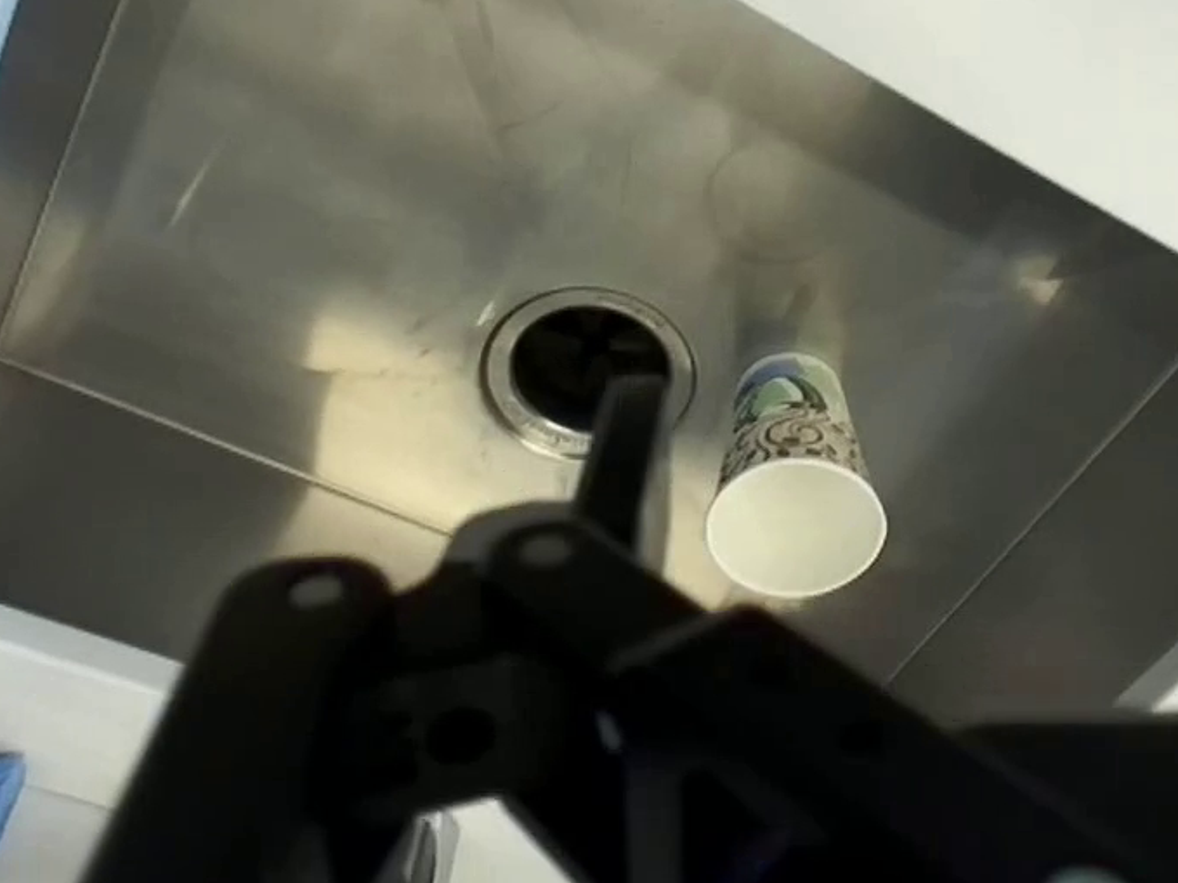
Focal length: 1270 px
Which side edge, left or right, could the cup reach with the shorter sideways trip? Return JSON. -> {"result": "right"}
Is a small rightward camera yaw a good way to centre the cup? Return JSON. -> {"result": "yes"}
